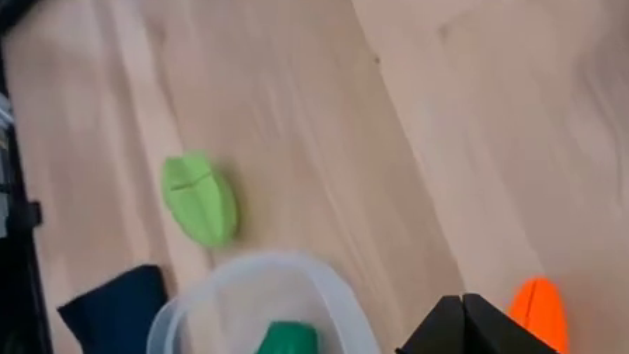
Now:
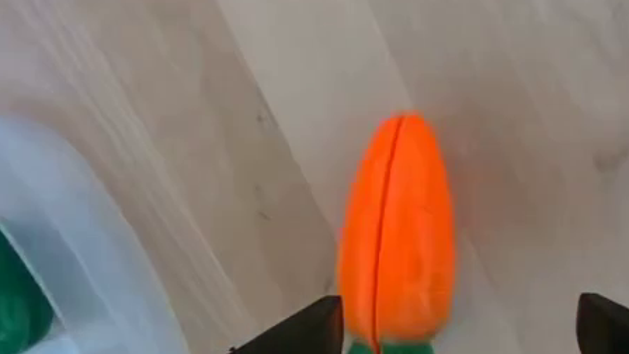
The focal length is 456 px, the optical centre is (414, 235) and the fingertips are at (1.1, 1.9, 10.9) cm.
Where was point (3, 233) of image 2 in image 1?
[316, 332]
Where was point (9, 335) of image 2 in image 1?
out of view
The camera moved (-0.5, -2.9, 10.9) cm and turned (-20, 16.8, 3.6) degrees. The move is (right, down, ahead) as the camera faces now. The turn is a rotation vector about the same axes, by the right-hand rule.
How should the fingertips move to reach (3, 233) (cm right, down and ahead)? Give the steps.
Match in image 1: (316, 332)
Lens distortion: small
With the camera's turn undone = (316, 332) rotated by (20, -16.8, -3.6) degrees = (166, 183)
Parallax in x = 166 - 3 = 163 px
Pixels from centre = 166 - 414 = -248 px
Depth = (focal length * move right - pixels from centre * move ahead) / parallax = (456 * (-0.5) - (-248) * 10.9) / 163 = (-228 - (-2703.2)) / 163 = 2475.2 / 163 = 15.2 cm
Right of the camera ~ -13.9 cm
Down from the camera ~ 0.0 cm
From the fingertips = (right, down, depth) - fingertips = (-13.9, 0.0, 15.2) - (1.1, 1.9, 10.9) = (-15.0, -1.9, 4.3) cm
If I closed now, would that point be between the fingertips? no
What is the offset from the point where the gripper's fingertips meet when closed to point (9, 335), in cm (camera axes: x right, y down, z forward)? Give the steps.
Match in image 1: out of view, so can't triangulate
Estimated depth ~ 15.0 cm
Right of the camera ~ -13.5 cm
Down from the camera ~ 3.3 cm
From the fingertips = (right, down, depth) - fingertips = (-13.5, 3.3, 15.0) - (1.1, 1.9, 10.9) = (-14.6, 1.4, 4.1) cm
If I closed now, would that point be between the fingertips? no
